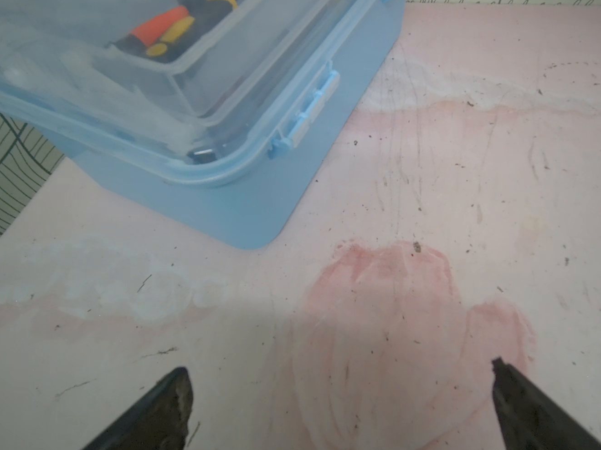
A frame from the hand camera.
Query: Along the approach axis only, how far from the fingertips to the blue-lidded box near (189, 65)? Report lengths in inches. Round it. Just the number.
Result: 2
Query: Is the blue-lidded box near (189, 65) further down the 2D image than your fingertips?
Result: no
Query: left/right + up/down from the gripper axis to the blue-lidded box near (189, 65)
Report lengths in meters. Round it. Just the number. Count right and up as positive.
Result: (-0.05, 0.08)
